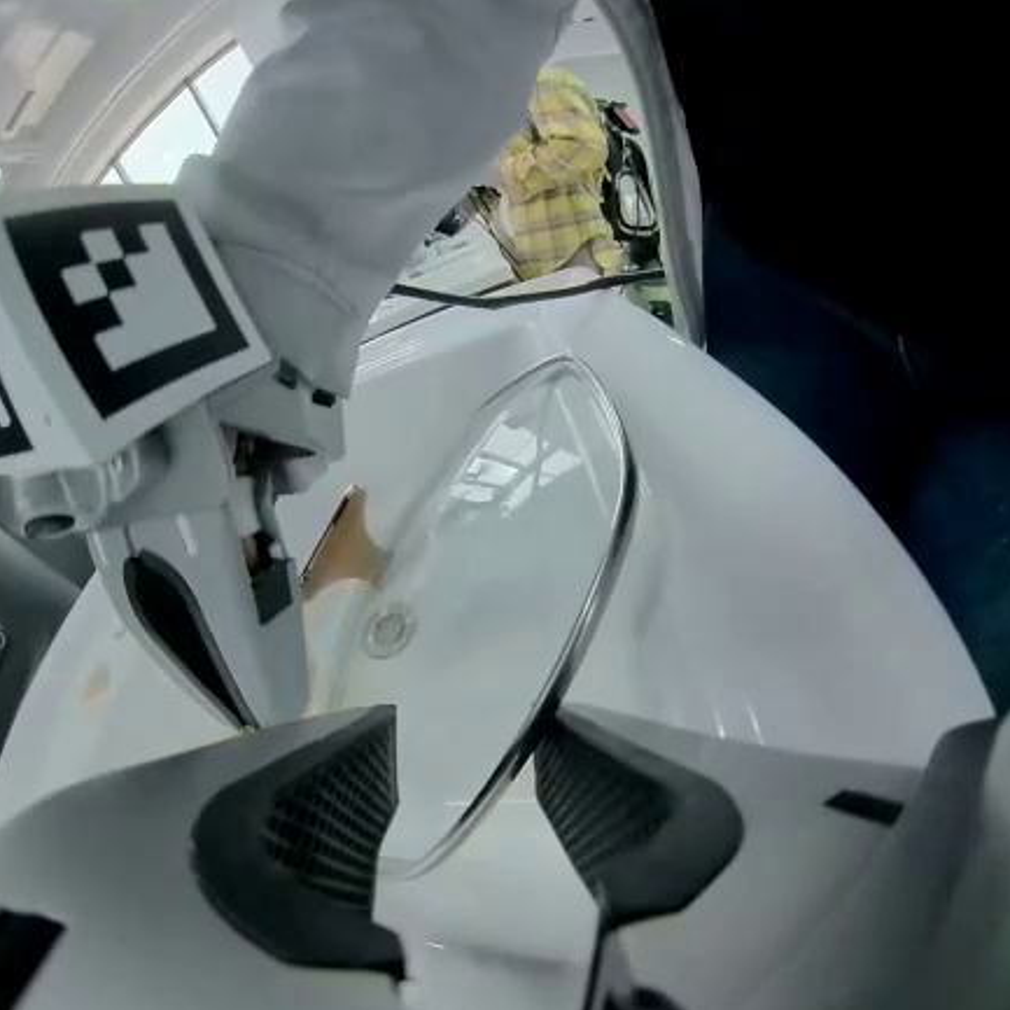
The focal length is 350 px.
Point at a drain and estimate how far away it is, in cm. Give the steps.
Pixel: (393, 628)
Edge pixels: (366, 653), (409, 610)
Size in the image = sqrt((409 - 366)^2 + (653 - 610)^2) = 61 px
Real size: about 5.8 cm
Depth = focal length * real size / size in the image = 350 * 5.8 / 61 = 33.3 cm
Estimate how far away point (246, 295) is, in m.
0.104
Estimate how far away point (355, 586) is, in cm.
36.8
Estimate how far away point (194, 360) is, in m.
0.087
